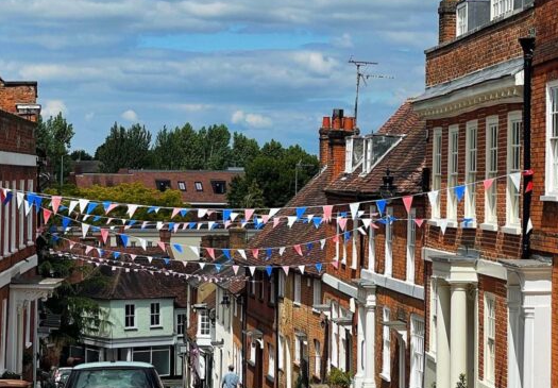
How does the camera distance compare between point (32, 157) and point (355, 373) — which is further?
point (355, 373)

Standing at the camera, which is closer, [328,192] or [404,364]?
[404,364]

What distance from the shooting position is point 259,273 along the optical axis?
5197 centimetres

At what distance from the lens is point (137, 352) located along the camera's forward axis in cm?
7984

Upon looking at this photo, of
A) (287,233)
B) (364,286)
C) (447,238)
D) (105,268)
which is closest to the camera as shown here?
(447,238)

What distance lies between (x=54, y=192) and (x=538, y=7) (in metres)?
55.6

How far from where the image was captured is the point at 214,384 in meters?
62.2

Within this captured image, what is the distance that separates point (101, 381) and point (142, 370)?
65cm

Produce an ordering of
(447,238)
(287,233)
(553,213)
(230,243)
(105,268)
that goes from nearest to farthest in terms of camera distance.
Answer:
(553,213) < (447,238) < (287,233) < (230,243) < (105,268)

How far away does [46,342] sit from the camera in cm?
4915

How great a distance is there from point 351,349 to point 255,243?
1577 cm

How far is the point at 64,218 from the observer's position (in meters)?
27.0

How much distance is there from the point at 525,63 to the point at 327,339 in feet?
68.6

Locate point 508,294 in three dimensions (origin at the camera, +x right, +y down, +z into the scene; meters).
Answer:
(3.78, 1.66, 21.74)

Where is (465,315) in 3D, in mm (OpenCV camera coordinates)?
(3485, 2270, 24744)

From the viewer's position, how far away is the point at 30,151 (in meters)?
29.3

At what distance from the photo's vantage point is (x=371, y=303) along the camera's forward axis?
34290mm

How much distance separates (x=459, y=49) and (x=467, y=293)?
5159mm

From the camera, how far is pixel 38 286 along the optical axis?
27695 mm

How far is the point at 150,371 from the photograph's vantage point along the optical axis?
1916 cm

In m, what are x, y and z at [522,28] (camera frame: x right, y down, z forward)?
(4.10, -2.79, 22.11)

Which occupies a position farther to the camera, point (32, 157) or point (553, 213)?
point (32, 157)

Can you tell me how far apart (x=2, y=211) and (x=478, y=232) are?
9050 millimetres
